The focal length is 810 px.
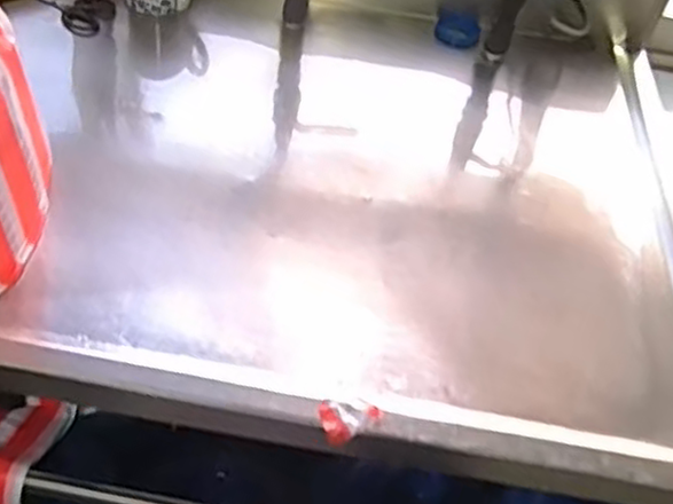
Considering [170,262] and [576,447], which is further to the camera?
[170,262]

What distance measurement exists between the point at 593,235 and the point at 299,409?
0.36 metres

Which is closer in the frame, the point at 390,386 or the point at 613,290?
the point at 390,386

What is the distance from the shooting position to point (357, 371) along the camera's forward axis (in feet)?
2.31

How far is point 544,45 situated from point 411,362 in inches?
20.61

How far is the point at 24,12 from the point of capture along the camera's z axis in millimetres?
932

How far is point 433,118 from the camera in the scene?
3.645ft

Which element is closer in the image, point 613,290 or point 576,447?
point 576,447

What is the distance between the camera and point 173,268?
73.9 centimetres

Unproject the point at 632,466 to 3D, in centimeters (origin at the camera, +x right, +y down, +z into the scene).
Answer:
(22.5, 16.4, 66.6)

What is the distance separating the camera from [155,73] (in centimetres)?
105.8

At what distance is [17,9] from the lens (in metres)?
0.93

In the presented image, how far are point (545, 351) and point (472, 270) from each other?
0.337ft

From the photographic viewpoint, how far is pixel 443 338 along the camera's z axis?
0.74 m

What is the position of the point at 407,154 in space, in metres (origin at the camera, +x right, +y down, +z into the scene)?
(0.095, -0.138, 1.128)

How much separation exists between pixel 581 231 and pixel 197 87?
0.53 meters

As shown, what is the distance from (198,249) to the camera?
761 mm

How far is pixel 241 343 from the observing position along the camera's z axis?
0.69 metres

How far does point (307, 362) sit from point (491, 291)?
194mm

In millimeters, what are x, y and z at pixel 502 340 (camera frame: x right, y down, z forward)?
(143, 77, 740)

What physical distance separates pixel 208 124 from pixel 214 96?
0.133 feet
